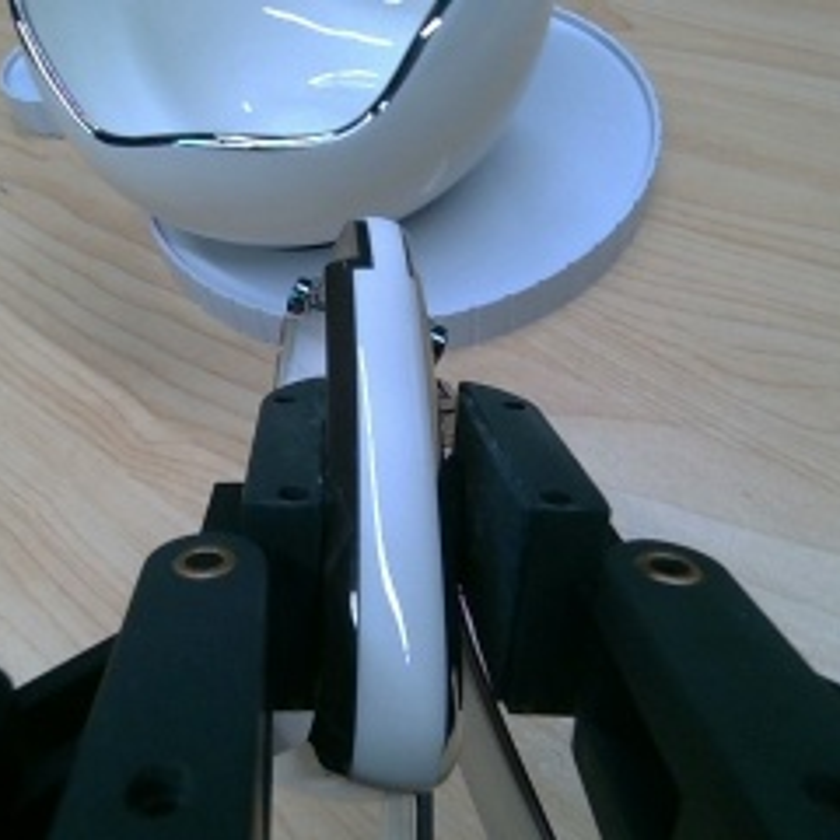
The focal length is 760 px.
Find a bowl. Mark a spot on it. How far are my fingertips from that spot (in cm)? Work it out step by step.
Where the fingertips would meet: at (391, 464), depth ≈ 11.2 cm
Bowl: at (257, 148), depth ≈ 16.5 cm
Ahead = object depth - fingertip depth = 16.5 - 11.2 = 5.3 cm
Right of the fingertips ≈ -2.5 cm
Down from the fingertips ≈ -6.5 cm
Total distance = √(ahead² + right² + down²) = √(5.3² + (-2.5)² + (-6.5)²) = 8.8 cm
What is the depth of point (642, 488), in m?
0.18
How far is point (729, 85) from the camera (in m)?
0.26
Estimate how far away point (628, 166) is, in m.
0.23
